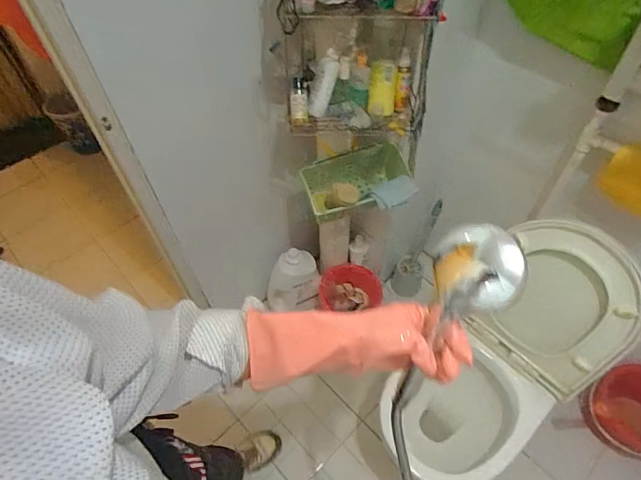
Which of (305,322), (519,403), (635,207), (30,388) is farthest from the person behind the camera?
(519,403)

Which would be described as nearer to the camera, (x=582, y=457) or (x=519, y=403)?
(x=519, y=403)

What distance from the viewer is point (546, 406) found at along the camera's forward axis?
1072 millimetres

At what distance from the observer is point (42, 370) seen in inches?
9.79

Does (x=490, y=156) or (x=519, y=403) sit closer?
(x=519, y=403)

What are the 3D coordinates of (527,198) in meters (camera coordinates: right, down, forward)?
(0.687, -0.136, 1.355)

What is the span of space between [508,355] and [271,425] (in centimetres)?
82.2

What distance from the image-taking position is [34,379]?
0.244 metres

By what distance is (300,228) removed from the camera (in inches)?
65.19

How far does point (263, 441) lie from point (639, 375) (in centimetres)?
124.5

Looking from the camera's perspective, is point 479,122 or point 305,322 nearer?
point 305,322

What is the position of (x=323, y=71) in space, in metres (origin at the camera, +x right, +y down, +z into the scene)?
(0.005, -0.365, 0.884)

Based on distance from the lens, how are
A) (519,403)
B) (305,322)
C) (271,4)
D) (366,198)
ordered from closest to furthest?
(305,322) < (271,4) < (519,403) < (366,198)

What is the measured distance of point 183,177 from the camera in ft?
4.783

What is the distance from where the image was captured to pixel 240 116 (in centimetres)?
121.1

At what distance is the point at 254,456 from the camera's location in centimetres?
132.0

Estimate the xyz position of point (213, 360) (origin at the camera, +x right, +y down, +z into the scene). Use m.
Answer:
(-0.110, 0.124, 0.421)

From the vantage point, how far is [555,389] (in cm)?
106.3

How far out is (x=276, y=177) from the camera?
4.416 ft

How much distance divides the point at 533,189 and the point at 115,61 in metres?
1.340

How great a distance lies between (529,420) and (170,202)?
137.6 centimetres

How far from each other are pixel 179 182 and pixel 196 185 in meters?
0.060

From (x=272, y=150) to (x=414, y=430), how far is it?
0.971 m
